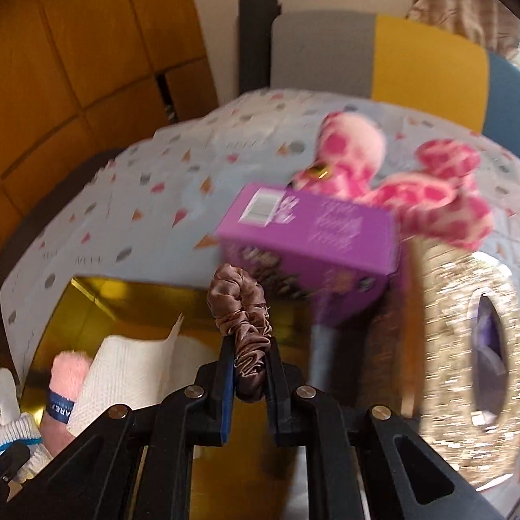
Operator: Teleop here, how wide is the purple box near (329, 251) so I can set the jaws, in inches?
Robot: 3.1 inches
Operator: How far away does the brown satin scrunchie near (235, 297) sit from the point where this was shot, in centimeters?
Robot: 12.1 centimeters
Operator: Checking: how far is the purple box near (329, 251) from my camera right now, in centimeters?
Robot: 14.1 centimeters
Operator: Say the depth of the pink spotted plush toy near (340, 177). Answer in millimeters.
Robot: 200 millimeters
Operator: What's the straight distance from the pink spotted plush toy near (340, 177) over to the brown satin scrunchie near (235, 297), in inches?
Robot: 6.1 inches
